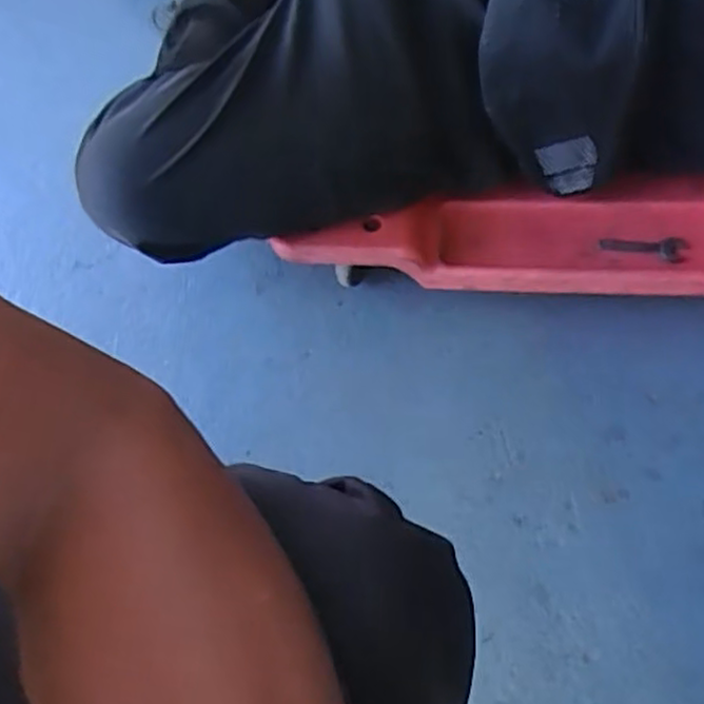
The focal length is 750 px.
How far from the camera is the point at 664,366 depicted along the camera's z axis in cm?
71.4

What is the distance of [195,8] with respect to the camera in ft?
2.741

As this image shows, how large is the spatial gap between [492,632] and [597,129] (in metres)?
0.428

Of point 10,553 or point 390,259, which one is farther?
point 390,259

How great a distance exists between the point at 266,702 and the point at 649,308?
62.1 cm

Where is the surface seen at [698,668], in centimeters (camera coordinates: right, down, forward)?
(27.7, 25.0, 61.5)

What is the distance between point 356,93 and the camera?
60.1 centimetres

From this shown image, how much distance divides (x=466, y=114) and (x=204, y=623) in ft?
1.629

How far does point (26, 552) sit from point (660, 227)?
0.628m

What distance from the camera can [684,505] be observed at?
0.663 m

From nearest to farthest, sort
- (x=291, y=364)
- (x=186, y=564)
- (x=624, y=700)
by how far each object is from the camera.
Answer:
(x=186, y=564) < (x=624, y=700) < (x=291, y=364)

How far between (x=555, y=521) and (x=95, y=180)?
0.482 metres

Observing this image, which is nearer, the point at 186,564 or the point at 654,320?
the point at 186,564

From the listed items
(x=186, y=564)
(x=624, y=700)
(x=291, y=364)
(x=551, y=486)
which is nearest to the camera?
(x=186, y=564)

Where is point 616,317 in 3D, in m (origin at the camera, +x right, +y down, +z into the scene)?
(0.262, -0.036, 0.737)

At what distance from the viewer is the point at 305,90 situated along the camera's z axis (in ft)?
1.936

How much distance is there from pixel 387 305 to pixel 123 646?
1.831ft

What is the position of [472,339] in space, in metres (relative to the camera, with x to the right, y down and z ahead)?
(0.119, -0.014, 0.734)

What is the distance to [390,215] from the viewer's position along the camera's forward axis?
683 mm

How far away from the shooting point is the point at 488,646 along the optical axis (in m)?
0.636

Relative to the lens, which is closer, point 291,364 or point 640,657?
point 640,657

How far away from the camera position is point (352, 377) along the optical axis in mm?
742

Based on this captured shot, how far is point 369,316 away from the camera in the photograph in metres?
0.763
